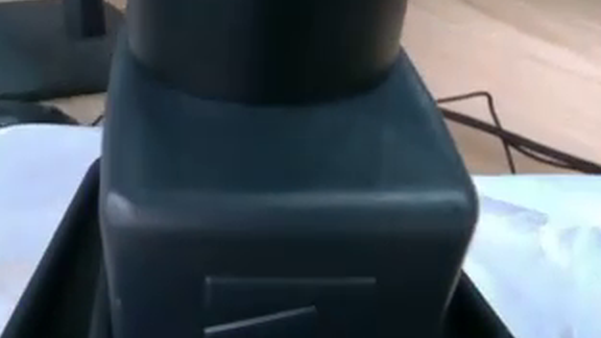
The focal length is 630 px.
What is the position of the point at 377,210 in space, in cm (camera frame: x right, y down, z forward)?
(0.7, 0.4, 6.0)

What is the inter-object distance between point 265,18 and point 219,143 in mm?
13

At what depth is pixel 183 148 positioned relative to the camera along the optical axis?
0.061 meters

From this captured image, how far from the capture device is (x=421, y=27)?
46.6 cm

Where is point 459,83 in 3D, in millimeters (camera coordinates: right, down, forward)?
(107, -58, 458)

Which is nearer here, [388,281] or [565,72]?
[388,281]

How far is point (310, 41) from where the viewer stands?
0.064 meters

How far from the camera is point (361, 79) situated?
70 millimetres

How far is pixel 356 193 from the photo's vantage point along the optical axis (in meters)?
0.060

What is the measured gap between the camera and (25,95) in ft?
1.494

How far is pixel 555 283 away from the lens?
0.691ft

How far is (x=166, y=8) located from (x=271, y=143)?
0.018 m

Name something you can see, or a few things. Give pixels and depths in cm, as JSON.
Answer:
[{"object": "bottle", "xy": [279, 212], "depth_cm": 5.8}]

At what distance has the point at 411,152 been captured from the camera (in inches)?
2.59

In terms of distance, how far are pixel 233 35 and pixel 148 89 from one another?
12 millimetres

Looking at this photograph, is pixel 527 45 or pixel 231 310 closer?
pixel 231 310

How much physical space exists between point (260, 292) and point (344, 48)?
0.026m
